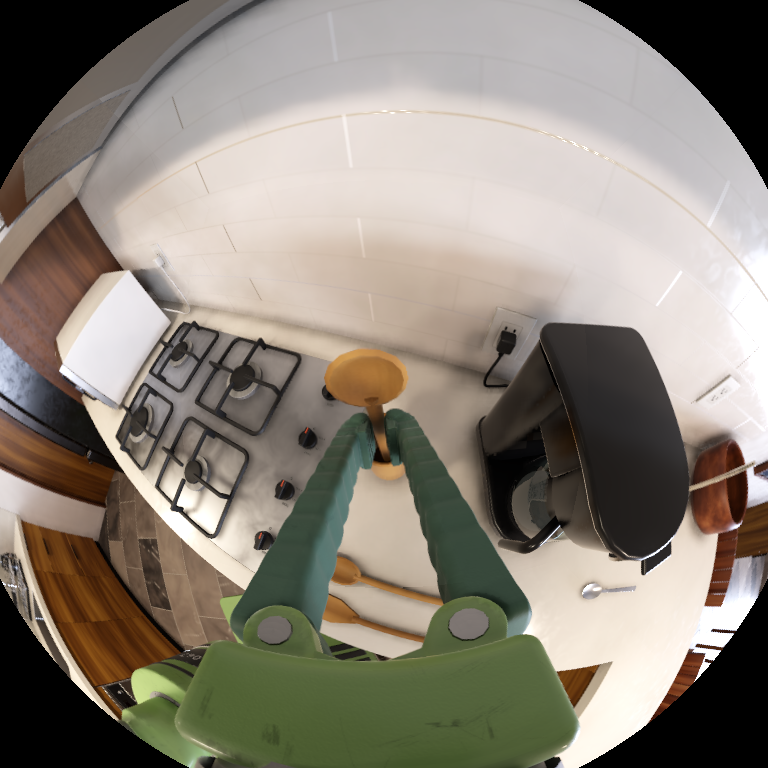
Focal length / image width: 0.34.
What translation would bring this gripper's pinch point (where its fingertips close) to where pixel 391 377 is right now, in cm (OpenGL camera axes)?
(0.9, 4.9, 6.9)

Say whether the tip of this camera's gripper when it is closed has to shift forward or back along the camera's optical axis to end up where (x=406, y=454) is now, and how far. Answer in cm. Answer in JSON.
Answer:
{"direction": "back", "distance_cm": 7.2}

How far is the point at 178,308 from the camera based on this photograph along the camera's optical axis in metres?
0.736

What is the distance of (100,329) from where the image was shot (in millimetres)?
416

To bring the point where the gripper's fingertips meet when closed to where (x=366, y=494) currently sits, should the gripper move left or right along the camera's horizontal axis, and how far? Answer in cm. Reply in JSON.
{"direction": "left", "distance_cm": 2.6}

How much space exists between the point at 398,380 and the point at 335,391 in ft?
0.130

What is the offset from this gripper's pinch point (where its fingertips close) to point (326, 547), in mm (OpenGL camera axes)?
(-19, -20, 143)

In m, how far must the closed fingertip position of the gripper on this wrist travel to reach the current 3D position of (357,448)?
0.043

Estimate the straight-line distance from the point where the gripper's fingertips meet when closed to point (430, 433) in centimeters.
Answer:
25.6

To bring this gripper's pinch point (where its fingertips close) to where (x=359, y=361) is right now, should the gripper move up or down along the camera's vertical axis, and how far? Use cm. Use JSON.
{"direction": "up", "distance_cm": 5.8}

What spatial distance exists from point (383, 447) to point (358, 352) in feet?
0.629

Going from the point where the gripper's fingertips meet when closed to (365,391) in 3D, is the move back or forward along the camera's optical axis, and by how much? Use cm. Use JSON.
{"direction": "back", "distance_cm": 5.4}

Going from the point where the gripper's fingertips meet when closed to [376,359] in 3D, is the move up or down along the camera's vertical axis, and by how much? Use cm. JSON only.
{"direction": "up", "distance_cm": 5.8}

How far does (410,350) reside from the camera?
547 millimetres

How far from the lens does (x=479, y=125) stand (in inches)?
6.06

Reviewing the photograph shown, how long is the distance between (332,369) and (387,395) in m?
0.053

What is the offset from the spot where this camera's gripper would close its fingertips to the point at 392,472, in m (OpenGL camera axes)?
(0.016, -0.081, -0.127)

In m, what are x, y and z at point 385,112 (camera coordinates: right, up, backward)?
(0.002, 0.290, -0.168)

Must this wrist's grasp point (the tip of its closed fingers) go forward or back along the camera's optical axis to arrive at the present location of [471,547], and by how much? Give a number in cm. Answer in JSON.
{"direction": "back", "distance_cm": 16.2}

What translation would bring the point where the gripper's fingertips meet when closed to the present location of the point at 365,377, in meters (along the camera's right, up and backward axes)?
(-0.008, 0.049, 0.066)
